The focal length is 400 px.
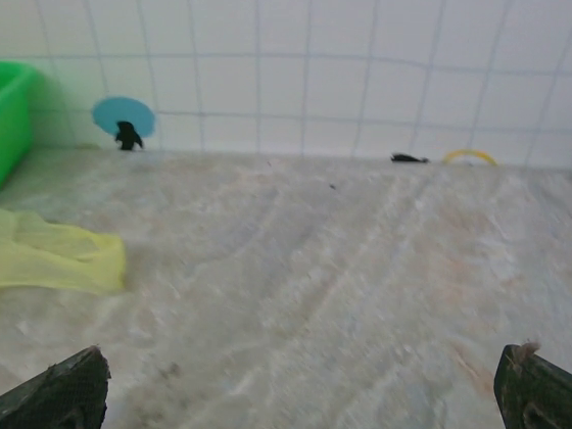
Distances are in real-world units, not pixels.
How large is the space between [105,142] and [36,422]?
1.867 ft

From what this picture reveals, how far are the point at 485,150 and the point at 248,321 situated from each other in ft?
1.324

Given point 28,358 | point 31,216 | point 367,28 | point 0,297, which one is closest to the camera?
point 28,358

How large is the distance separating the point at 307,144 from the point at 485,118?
22.8 cm

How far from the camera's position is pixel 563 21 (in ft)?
1.412

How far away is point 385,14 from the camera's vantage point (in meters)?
0.448

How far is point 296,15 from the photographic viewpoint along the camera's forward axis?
0.460m

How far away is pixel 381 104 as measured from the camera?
50.4 cm

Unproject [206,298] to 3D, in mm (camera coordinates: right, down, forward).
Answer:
(-61, 66, 310)

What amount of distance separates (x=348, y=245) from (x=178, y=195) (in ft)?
0.642

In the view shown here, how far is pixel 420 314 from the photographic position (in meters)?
0.295

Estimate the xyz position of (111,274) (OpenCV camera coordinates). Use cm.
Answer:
(-14.4, 5.0, 33.0)

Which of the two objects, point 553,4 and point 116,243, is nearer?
point 116,243

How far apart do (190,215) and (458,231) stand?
0.864ft

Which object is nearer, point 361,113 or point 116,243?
point 116,243

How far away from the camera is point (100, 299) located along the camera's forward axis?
1.019ft

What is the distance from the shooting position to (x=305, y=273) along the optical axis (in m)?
0.334

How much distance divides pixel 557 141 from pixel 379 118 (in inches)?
9.00

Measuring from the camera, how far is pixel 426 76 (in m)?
0.479

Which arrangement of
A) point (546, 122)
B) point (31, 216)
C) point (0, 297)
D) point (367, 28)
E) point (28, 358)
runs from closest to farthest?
point (28, 358), point (0, 297), point (31, 216), point (367, 28), point (546, 122)

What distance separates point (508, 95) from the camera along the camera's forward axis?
0.479 meters

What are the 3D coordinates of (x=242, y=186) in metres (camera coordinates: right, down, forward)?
(-0.049, -0.031, 0.452)
